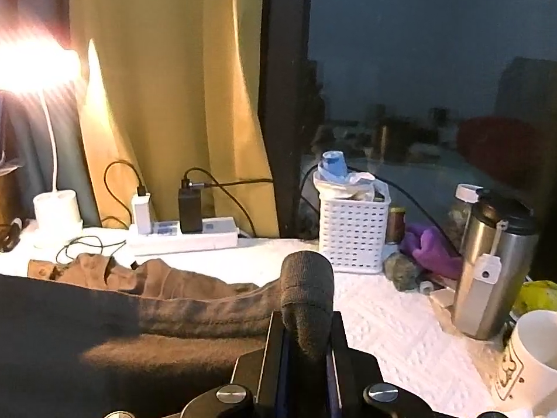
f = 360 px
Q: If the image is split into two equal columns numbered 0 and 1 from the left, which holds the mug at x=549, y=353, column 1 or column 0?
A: column 1
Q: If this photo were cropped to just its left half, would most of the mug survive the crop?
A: no
